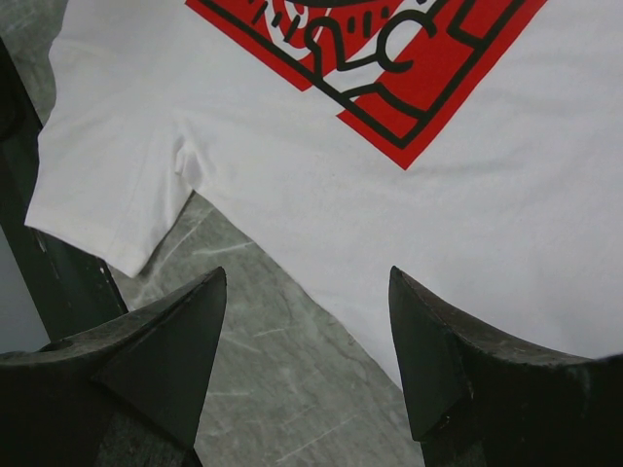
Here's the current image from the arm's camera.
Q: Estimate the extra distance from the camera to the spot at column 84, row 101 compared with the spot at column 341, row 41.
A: 4.3 inches
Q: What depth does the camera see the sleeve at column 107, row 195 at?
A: 15.1 inches
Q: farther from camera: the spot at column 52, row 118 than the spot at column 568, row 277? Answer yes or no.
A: yes
